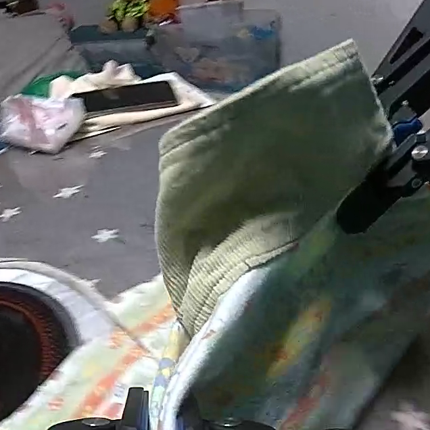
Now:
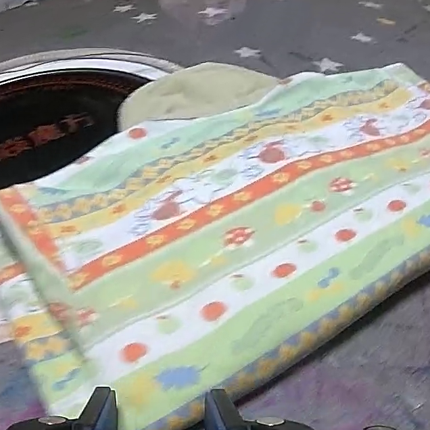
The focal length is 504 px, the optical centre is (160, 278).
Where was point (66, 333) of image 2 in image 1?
out of view
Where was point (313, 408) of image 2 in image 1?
out of view
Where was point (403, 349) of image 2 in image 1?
out of view
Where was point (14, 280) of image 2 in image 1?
out of view
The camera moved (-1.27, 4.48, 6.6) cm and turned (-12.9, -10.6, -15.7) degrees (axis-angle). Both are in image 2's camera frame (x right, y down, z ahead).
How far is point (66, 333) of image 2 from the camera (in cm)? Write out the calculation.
Same point in image 1: out of view, so can't triangulate
Estimated depth ≈ 20.3 cm
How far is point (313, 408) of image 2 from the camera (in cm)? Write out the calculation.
Same point in image 1: out of view, so can't triangulate
Estimated depth ≈ 18.5 cm
